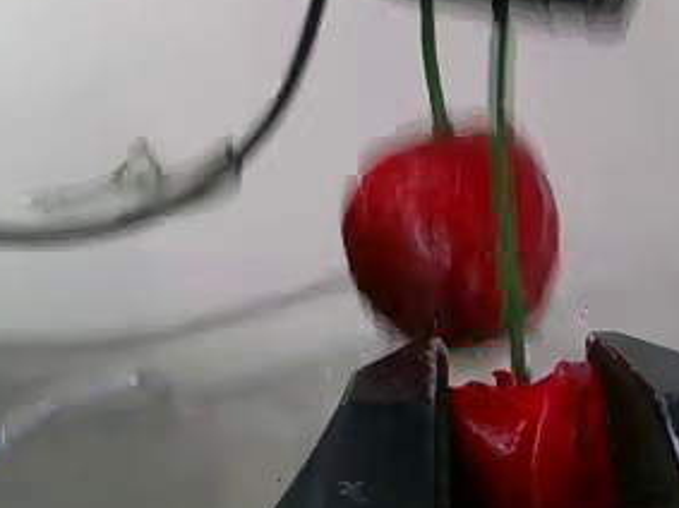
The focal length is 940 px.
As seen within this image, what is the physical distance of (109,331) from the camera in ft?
1.084

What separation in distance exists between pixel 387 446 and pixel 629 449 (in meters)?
0.022

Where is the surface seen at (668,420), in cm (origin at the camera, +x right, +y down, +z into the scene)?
(2.5, 1.3, 7.0)

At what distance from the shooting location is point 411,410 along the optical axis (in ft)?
0.245

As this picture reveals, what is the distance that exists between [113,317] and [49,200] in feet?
0.223

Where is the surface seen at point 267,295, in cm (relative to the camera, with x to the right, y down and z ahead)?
(-2.5, 1.5, 33.5)

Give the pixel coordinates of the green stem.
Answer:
(500, 168)

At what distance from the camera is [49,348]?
32.8 centimetres

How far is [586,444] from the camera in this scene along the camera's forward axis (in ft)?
0.263

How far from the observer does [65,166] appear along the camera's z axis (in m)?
0.388

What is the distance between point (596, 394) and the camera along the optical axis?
0.279 ft

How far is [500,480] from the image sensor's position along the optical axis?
0.079 m

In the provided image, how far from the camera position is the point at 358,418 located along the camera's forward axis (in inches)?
2.97
